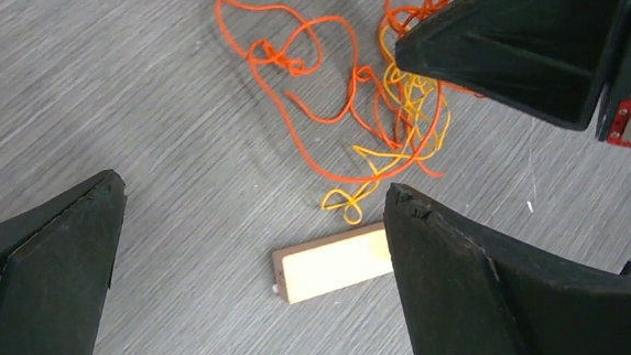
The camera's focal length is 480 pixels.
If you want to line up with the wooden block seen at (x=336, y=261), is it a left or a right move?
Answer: right
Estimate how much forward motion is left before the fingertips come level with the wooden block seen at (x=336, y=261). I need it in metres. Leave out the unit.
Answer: 0.024
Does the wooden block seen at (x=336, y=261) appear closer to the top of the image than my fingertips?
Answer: no
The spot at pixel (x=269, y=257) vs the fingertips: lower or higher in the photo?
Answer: lower
